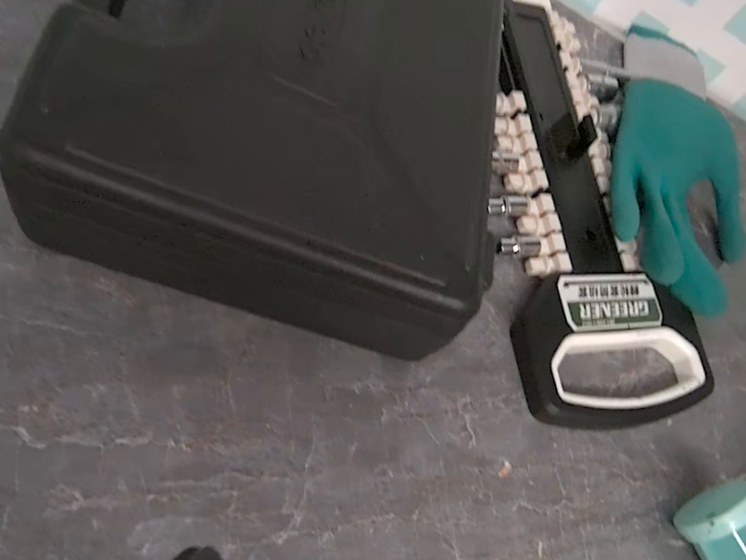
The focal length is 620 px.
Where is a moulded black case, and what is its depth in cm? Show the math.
Location: (255, 151)
Endpoints: (70, 2), (491, 135)
Span in the image = sqrt((491 - 70)^2 + (135 - 2)^2) = 442 px
Actual span ≈ 18.7 cm
Depth = focal length * actual span / span in the image = 620 * 18.7 / 442 = 26.2 cm
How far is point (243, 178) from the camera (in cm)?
24.9
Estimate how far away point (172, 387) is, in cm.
27.9
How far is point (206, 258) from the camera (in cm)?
25.6
